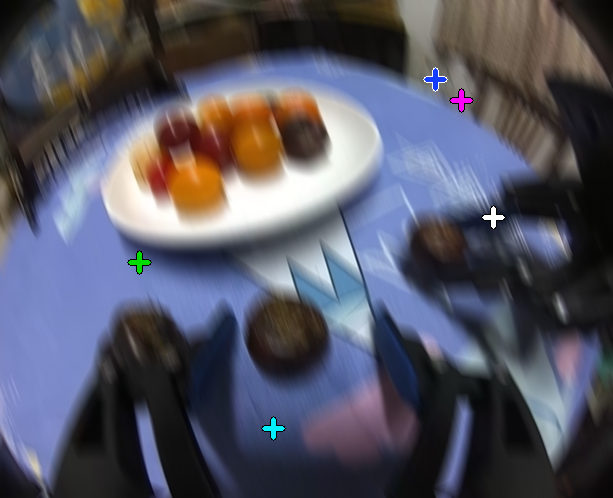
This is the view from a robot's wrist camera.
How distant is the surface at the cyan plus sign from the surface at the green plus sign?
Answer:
The distance is about 5.5 inches.
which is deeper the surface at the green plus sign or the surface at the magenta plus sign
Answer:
The farther one is the surface at the magenta plus sign.
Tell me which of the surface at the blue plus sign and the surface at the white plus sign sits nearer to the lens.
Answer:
The surface at the white plus sign is closer.
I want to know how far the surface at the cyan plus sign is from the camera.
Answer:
It's 3.5 inches away.
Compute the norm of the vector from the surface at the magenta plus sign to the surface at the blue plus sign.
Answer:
About 8.4 inches, straight-line.
